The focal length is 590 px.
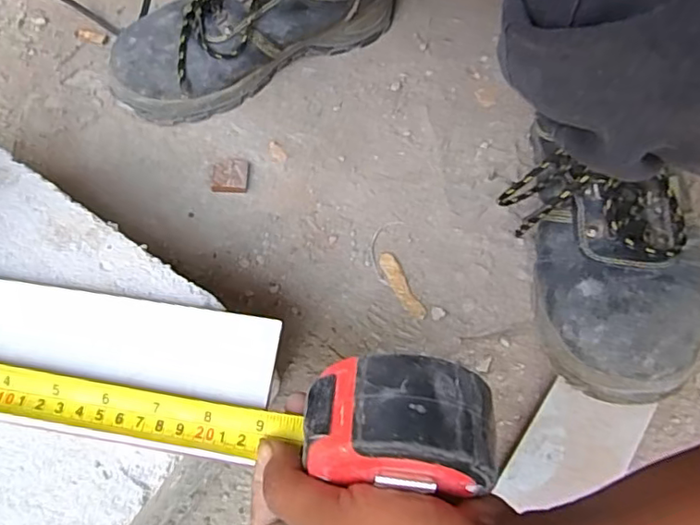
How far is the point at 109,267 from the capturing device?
0.316 metres

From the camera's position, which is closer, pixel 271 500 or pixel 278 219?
pixel 271 500

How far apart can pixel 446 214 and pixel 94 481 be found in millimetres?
328

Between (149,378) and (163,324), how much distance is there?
0.031 meters

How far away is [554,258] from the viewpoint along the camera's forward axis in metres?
0.416

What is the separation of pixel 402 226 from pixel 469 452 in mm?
284

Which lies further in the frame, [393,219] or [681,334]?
[393,219]

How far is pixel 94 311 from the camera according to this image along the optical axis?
30.0cm

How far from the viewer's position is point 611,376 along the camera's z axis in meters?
0.370

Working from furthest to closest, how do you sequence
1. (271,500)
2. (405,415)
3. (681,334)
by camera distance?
(681,334) → (271,500) → (405,415)

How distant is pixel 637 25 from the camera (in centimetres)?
13.8

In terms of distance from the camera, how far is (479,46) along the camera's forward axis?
58.1 centimetres

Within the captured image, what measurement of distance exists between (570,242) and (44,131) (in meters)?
0.436

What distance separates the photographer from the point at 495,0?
24.17 inches

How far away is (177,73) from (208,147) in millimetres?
65

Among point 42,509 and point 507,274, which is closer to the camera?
point 42,509

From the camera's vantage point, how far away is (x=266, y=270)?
0.445 m

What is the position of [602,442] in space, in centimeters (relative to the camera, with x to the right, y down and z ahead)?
(15.9, 11.5, 38.8)

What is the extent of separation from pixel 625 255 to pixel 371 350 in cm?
17.6

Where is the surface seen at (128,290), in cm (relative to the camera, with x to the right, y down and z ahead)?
(-12.2, 1.6, 31.0)

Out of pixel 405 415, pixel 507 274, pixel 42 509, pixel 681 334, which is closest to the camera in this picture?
pixel 405 415

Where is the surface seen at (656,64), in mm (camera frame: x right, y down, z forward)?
(69, -45, 143)

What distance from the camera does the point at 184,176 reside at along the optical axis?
0.486 m
